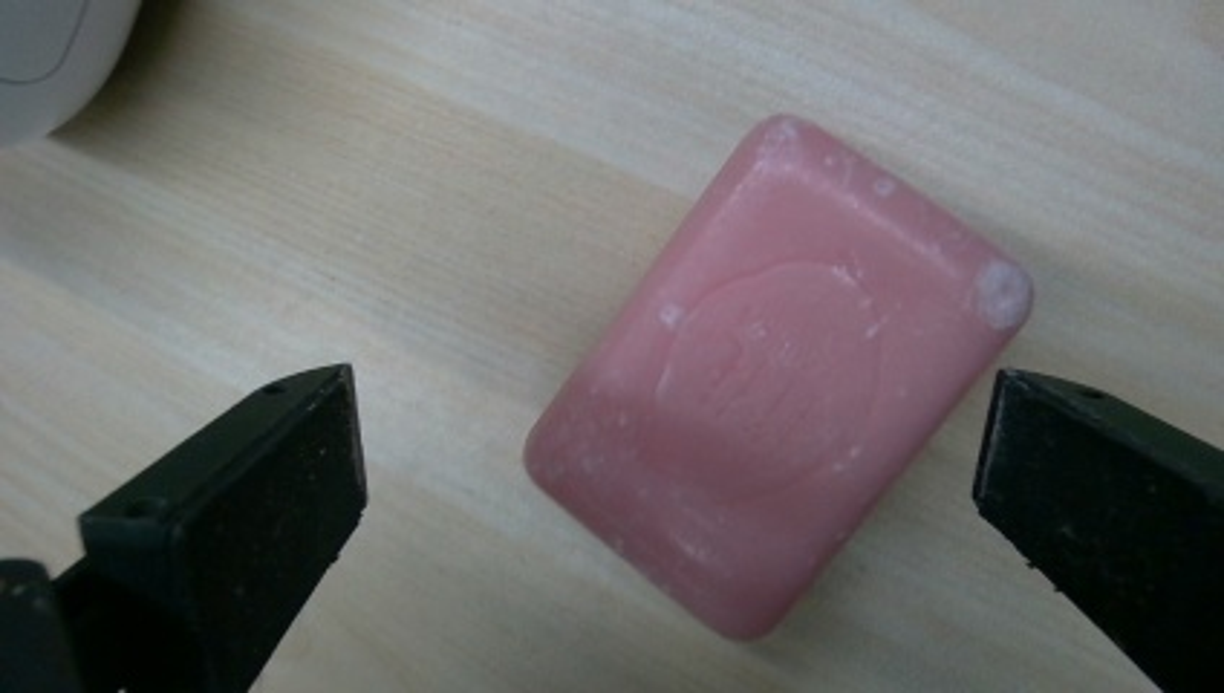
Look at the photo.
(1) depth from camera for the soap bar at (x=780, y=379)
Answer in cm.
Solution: 9.8 centimeters
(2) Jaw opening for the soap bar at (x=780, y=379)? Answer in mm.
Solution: 49 millimeters
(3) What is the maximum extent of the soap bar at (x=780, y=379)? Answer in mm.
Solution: 75 millimeters
